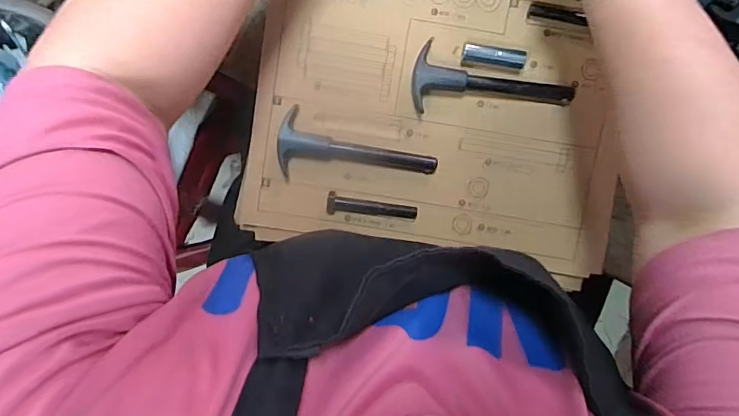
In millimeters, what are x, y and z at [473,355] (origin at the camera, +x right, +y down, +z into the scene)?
(55, 78, 255)

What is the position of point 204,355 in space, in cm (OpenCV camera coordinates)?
(-7.1, 6.4, 20.9)

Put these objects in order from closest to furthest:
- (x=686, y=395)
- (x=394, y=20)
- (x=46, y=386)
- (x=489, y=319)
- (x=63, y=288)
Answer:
(x=46, y=386) → (x=63, y=288) → (x=686, y=395) → (x=489, y=319) → (x=394, y=20)

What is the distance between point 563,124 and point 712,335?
0.708 feet

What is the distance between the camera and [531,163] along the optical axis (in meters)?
0.407

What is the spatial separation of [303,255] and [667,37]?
25.7 centimetres

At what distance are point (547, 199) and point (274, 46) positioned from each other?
0.853 ft

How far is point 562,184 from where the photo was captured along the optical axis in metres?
0.408

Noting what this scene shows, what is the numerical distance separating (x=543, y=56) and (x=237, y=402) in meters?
0.346

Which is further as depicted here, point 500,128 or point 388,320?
point 500,128

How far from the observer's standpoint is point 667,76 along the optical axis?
0.285m

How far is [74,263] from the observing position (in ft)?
0.646

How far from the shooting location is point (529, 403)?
228mm

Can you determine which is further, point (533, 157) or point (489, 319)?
point (533, 157)

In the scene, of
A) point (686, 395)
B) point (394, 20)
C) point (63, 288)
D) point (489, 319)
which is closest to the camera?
point (63, 288)

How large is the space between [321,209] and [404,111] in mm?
108

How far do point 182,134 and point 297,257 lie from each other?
0.409m

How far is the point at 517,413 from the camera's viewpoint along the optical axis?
0.736 ft

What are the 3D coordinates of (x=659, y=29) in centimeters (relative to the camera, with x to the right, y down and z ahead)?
(17.4, -10.7, 28.9)

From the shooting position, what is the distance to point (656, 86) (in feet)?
0.947

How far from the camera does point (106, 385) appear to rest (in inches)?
6.81

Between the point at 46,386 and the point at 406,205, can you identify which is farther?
the point at 406,205

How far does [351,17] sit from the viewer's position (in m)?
0.393
